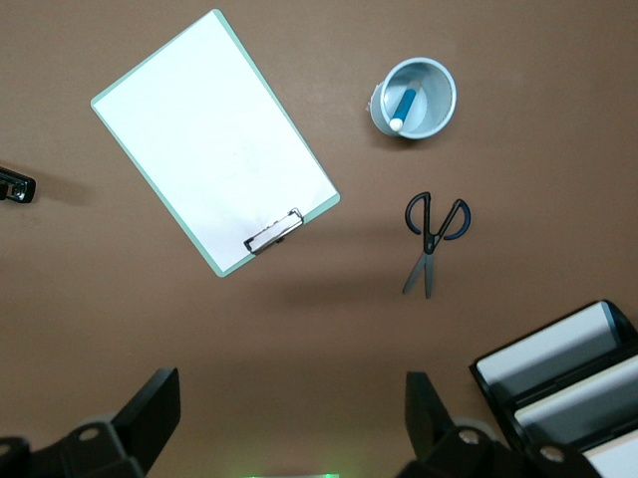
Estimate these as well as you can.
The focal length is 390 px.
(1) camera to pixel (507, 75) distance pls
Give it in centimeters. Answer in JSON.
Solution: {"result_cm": 53.4}
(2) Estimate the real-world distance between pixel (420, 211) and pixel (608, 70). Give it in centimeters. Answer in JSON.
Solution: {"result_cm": 32.3}
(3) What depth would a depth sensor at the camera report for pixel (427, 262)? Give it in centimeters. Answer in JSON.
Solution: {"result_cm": 58.7}
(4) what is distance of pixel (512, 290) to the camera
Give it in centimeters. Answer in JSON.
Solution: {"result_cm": 60.0}
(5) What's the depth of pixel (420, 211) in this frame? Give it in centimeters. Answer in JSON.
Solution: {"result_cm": 57.2}
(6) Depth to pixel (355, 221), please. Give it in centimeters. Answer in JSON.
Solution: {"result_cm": 57.5}
